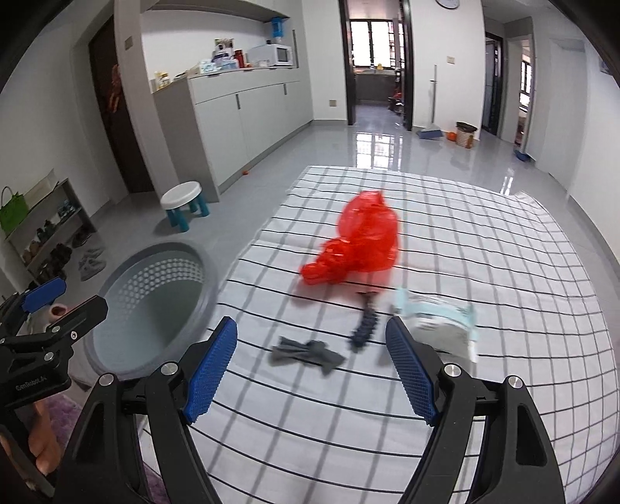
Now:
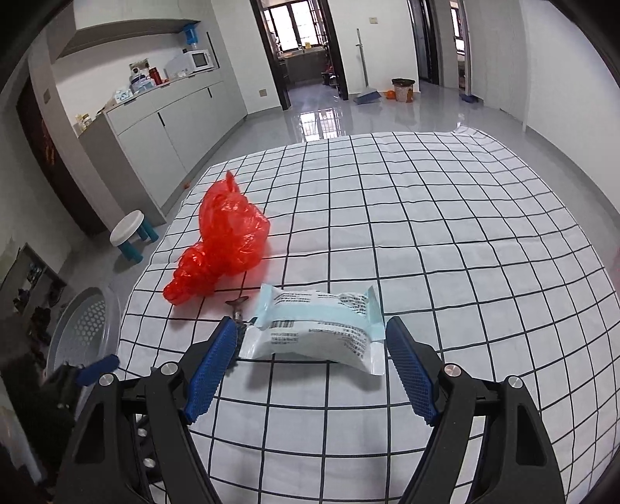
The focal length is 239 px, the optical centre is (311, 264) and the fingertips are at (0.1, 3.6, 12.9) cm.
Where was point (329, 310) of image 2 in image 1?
[452, 313]
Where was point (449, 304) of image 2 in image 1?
[510, 328]
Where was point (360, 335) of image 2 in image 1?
[468, 332]
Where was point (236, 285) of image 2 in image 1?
[362, 281]
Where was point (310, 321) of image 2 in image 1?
[444, 317]
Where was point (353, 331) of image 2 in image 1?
[466, 328]
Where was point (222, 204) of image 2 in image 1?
[375, 213]
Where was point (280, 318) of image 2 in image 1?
[423, 312]
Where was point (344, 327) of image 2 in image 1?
[463, 325]
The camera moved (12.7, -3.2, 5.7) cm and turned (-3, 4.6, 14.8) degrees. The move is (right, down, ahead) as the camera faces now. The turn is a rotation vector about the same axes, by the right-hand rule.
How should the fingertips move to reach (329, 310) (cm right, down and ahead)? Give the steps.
In image 1: (452, 313)
Lens distortion: too large to triangulate
Depth ≈ 17.3 cm
Right of the camera = (x − centre x) × depth ÷ focal length = (329 − 311) × 17.3 ÷ 239 = 1.3 cm
Down from the camera = (y − centre y) × depth ÷ focal length = (310 − 264) × 17.3 ÷ 239 = 3.3 cm
From the fingertips = (right, down, depth) − fingertips = (1.3, 3.3, 17.3) − (0.1, 3.6, 12.9) = (1.2, -0.3, 4.4) cm
Between the fingers? no
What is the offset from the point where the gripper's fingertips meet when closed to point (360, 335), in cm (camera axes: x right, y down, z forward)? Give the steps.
In image 1: (468, 332)
Lens distortion: too large to triangulate
Depth ≈ 16.2 cm
Right of the camera ≈ 3.5 cm
Down from the camera ≈ 5.1 cm
From the fingertips = (right, down, depth) − fingertips = (3.5, 5.1, 16.2) − (0.1, 3.6, 12.9) = (3.4, 1.5, 3.3) cm
Between the fingers? no
